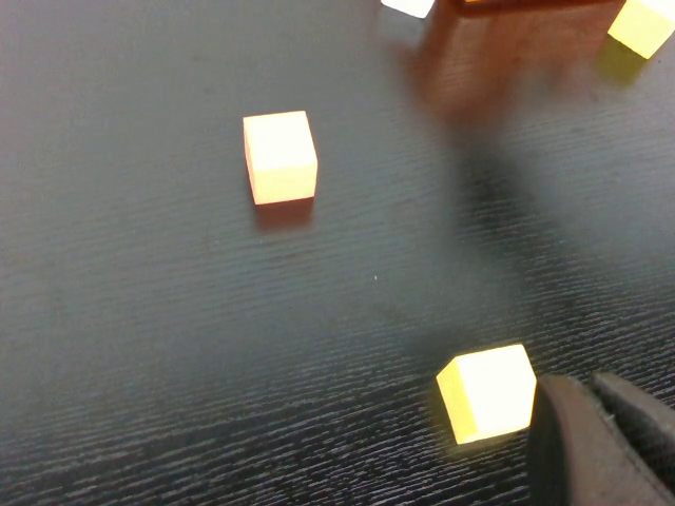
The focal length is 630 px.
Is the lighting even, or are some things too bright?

The blocks look overexposed against the dark surface.

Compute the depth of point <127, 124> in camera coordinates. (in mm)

~403 mm.

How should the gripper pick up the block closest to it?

Grip it gently by opposite sides

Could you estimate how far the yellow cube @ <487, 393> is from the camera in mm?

~307 mm.

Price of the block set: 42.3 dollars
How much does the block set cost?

42.3 dollars

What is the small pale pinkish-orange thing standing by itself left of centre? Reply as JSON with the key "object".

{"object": "cube"}

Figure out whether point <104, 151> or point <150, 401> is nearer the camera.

Point <150, 401>.

